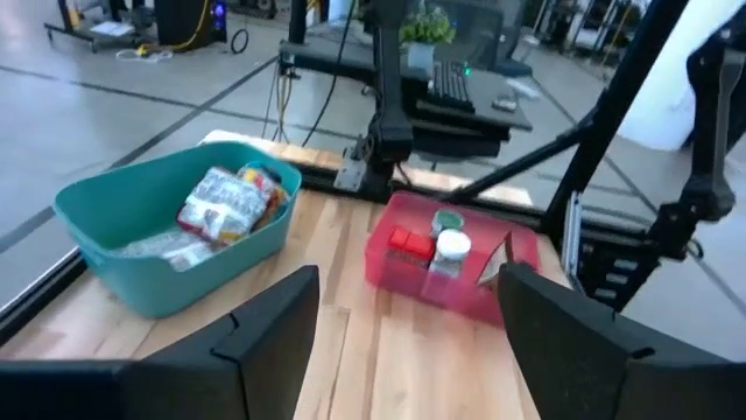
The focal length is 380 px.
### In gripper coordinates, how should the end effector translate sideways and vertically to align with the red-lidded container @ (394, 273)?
Shift 0.014 m right and 0.211 m down.

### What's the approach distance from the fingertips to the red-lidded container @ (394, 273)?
0.385 m along the approach axis.

